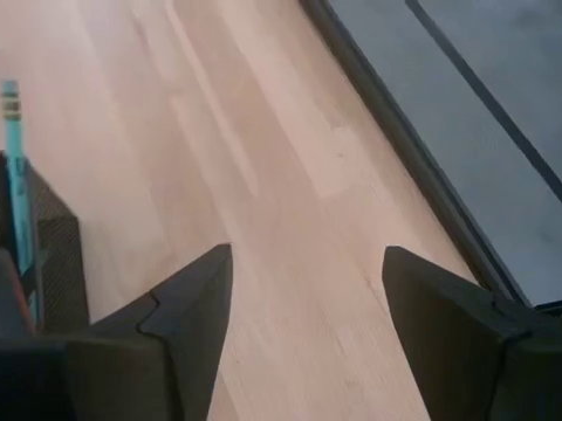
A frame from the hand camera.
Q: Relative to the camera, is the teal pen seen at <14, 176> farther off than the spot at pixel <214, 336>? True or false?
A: true
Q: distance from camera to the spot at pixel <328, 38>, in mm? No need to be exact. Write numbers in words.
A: four hundred thirty-four millimetres
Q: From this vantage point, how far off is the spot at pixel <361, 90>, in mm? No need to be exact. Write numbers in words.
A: four hundred fourteen millimetres
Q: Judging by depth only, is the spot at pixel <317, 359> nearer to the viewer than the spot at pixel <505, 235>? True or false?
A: true
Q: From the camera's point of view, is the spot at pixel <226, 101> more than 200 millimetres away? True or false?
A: true
